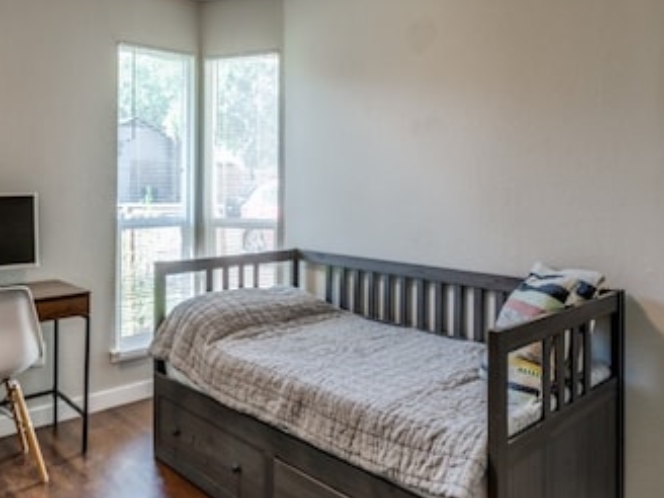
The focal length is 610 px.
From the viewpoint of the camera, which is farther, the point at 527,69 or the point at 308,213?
the point at 308,213

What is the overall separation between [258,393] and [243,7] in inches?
101

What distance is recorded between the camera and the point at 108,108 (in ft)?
11.7

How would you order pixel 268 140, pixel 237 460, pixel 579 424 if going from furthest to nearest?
pixel 268 140 → pixel 237 460 → pixel 579 424

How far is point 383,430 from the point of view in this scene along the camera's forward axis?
2.06 m

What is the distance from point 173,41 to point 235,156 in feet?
2.83

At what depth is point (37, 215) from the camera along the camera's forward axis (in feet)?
10.7

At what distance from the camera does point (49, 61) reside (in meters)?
3.30

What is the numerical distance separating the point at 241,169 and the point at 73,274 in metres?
1.22

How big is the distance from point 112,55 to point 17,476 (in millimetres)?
2311

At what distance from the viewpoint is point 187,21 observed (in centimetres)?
390

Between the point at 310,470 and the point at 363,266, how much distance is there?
134 centimetres

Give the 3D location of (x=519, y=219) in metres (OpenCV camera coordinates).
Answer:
(0.82, -0.14, 2.76)

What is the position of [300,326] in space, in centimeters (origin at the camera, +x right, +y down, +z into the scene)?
(-16, 37, 311)

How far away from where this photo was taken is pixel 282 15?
3.77 metres

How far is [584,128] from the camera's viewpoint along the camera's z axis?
2.51 meters

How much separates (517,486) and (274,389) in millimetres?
940

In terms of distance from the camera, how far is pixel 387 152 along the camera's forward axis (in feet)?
10.8

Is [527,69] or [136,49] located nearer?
[527,69]

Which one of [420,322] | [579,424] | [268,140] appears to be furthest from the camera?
[268,140]

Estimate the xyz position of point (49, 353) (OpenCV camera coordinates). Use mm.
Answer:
(-1602, 573, 3484)

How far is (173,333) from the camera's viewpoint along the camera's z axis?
2.98m

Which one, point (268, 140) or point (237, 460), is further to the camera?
point (268, 140)
